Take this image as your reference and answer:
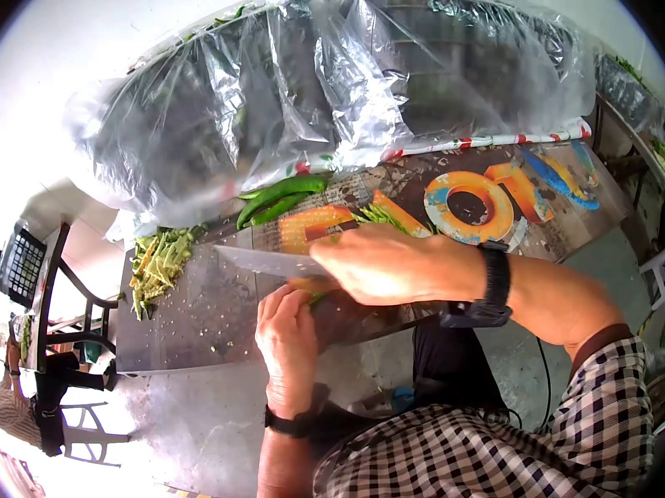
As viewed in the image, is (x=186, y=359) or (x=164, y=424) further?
(x=164, y=424)

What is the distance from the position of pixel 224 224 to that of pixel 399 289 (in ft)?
1.107

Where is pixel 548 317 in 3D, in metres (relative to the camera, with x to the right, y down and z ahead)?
(0.177, 0.054, 0.147)

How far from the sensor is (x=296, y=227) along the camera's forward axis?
38.3cm

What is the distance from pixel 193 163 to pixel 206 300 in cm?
25.9

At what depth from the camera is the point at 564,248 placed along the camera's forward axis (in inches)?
11.15

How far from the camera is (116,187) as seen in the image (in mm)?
253

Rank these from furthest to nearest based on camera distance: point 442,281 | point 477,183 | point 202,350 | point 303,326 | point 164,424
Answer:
point 164,424 → point 477,183 → point 202,350 → point 303,326 → point 442,281

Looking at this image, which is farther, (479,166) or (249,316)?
(479,166)

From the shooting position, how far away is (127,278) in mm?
415

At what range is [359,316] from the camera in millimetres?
300

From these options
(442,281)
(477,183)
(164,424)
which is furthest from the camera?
(164,424)

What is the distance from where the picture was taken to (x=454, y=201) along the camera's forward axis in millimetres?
357

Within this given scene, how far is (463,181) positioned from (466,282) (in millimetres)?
277

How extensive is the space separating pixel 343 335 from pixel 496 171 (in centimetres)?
38.2

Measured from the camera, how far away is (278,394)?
0.803ft

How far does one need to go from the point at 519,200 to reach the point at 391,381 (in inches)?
31.93

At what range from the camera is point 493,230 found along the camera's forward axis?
1.060ft

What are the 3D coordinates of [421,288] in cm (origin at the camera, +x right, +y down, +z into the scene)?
(6.4, 2.8, 17.5)

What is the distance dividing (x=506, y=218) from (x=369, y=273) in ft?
0.929

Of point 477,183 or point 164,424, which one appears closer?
point 477,183

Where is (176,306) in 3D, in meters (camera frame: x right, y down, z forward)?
(-0.253, 0.091, 0.352)

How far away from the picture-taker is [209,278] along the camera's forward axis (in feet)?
1.197
